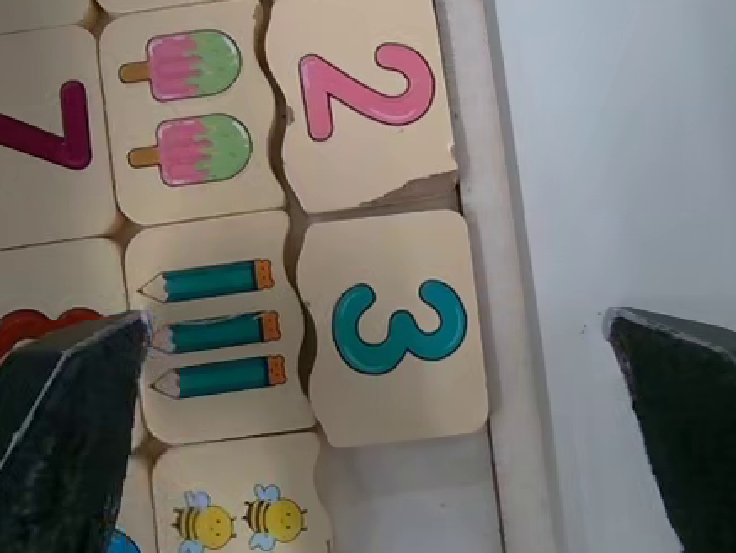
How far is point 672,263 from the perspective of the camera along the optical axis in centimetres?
11.3

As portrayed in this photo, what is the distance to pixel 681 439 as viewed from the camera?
85mm

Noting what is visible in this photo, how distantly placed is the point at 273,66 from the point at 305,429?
0.06 m

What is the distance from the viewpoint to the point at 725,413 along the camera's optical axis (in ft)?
0.25

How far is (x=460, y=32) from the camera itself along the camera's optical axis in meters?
0.11

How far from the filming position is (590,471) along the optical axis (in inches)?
4.37

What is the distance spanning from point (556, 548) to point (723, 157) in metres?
0.07

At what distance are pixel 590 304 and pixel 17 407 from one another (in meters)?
0.09

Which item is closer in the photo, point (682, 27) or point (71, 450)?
point (71, 450)

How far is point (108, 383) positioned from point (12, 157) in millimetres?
46

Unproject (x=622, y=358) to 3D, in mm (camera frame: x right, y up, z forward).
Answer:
(38, -12, 101)

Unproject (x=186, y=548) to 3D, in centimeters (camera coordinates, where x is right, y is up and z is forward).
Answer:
(-3.0, -4.4, 10.4)

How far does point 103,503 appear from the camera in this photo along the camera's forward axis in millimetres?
81

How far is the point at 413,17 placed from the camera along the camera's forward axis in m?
0.11

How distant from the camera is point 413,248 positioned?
10.8 centimetres

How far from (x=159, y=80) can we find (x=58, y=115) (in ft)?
0.06

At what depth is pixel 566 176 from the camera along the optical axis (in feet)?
0.37

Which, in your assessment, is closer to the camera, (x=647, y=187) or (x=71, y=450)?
(x=71, y=450)

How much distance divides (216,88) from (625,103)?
68 millimetres

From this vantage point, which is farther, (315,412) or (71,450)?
(315,412)

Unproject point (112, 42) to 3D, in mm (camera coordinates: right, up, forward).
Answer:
(-42, 39, 107)
